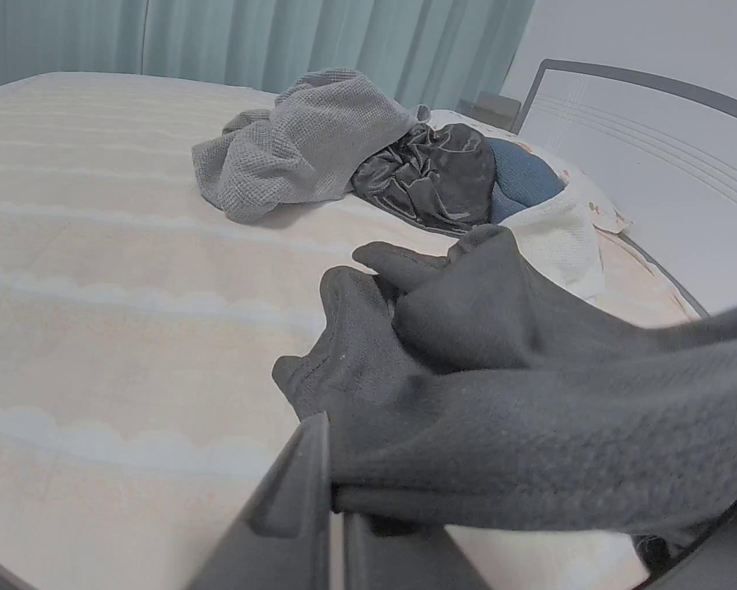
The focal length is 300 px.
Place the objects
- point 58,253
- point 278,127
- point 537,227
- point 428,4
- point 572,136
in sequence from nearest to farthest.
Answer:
point 58,253 < point 278,127 < point 537,227 < point 572,136 < point 428,4

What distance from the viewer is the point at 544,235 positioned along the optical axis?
283 mm

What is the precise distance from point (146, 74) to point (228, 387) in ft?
5.287

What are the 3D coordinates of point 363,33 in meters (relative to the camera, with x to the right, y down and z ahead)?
(0.007, -1.090, 0.984)

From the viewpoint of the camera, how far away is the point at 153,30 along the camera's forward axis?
79.7cm

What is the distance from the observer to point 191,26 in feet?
2.734

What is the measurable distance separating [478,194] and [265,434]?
12.17 inches

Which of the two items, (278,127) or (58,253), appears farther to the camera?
(278,127)

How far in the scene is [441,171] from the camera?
301mm

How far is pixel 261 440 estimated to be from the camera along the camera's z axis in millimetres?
105

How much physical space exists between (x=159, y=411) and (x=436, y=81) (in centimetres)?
161.7

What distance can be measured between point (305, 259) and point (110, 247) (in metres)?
0.128

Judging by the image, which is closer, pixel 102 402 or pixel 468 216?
pixel 102 402

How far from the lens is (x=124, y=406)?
91mm

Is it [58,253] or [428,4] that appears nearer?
[58,253]

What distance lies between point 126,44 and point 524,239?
5.585ft

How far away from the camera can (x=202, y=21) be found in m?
0.831

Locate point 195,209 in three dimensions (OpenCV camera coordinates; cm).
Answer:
(-13.1, -6.4, 20.0)

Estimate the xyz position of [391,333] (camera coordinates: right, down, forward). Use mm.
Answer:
(12, 19, 152)

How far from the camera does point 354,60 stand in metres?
1.057

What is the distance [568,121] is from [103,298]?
1.207 m

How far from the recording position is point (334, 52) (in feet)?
3.362

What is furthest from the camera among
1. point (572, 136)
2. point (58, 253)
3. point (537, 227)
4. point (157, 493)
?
point (572, 136)
